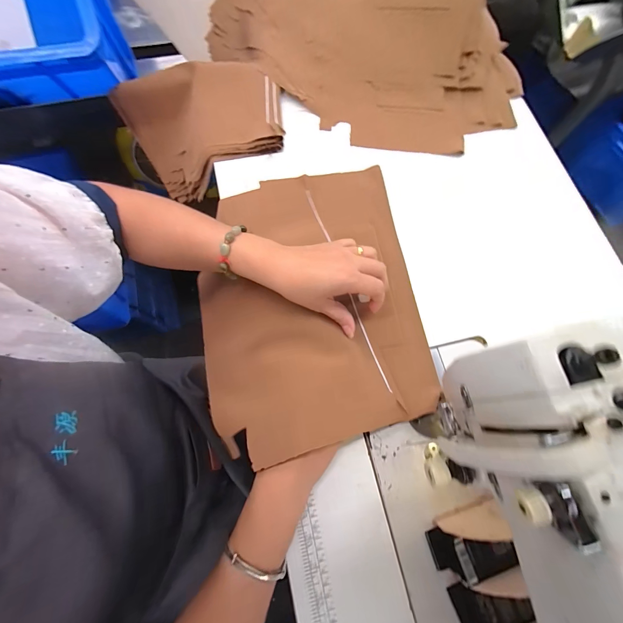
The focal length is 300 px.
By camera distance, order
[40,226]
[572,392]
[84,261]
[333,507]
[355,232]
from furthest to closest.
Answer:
[355,232] → [333,507] → [84,261] → [40,226] → [572,392]

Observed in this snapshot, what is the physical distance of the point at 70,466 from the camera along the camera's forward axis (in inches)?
9.04

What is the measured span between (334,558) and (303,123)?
0.580 m

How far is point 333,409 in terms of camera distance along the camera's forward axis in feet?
1.042

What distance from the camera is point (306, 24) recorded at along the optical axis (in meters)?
0.512

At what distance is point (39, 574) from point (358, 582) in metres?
0.266

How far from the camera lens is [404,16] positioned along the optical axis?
0.485 metres

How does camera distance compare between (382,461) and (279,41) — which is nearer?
(382,461)

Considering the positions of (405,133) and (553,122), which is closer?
(405,133)

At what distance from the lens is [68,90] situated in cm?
46.4

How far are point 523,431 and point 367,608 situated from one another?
266 mm

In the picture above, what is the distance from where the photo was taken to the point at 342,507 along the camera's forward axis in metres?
0.321

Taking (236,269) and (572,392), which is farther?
(236,269)

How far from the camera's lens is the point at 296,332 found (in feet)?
1.158

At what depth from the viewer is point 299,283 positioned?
12.86 inches

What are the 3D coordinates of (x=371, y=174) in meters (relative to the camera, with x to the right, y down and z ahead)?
(0.091, -0.206, 0.457)

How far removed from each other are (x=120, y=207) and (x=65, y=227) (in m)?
0.064

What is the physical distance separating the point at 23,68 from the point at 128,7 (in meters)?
0.273

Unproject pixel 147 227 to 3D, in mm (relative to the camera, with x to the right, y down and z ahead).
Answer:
(-177, -91, 327)

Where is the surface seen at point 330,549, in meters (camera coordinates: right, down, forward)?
(0.019, 0.243, 0.309)

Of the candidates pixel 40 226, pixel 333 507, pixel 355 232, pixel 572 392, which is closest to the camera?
pixel 572 392

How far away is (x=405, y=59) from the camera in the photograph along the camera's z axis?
0.491 metres

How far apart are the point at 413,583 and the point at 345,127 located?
1.949 ft
